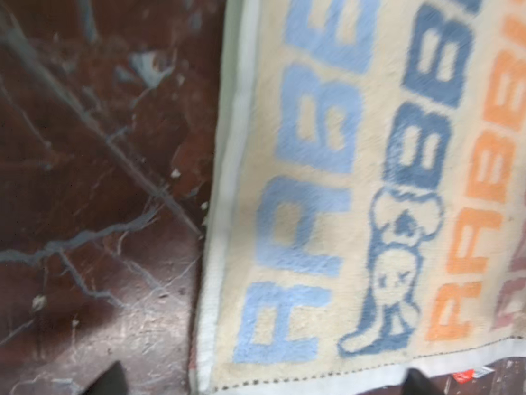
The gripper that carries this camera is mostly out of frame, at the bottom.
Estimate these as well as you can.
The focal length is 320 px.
the lettered towel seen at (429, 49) target offset from the jaw tips: 0.077 metres right, 0.082 metres up, 0.095 metres forward
